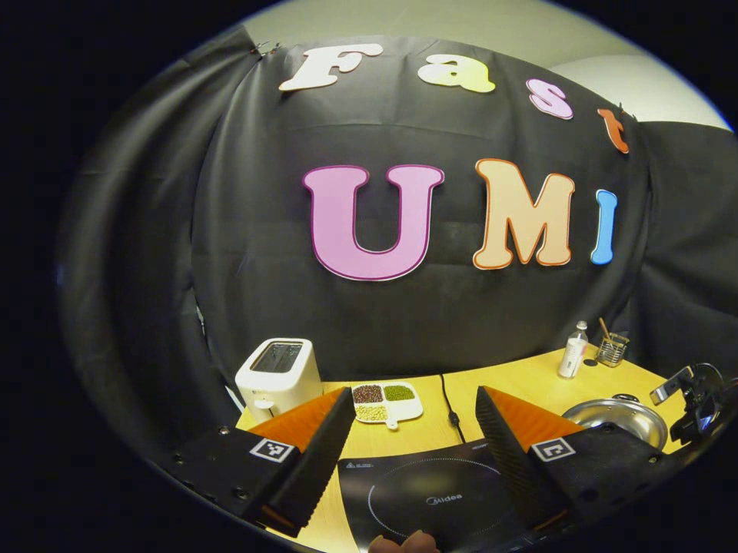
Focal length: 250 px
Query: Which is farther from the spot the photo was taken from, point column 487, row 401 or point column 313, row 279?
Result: Point column 313, row 279
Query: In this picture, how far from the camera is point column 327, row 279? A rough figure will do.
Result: About 22 inches
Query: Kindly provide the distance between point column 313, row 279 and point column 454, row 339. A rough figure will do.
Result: About 15 inches
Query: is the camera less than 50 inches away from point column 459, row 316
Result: Yes
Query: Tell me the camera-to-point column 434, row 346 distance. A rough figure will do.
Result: About 23 inches
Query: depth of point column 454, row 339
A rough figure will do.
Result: About 23 inches
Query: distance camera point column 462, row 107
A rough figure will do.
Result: About 18 inches
